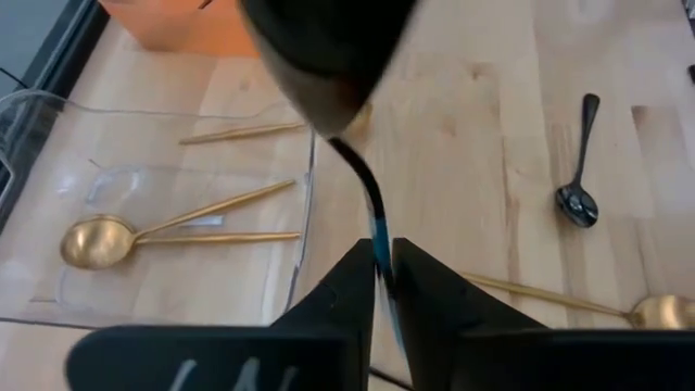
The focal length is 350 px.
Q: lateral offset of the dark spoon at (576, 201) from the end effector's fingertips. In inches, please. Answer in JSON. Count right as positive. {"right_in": 7.8}
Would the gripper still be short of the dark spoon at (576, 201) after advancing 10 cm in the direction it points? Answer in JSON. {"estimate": true}
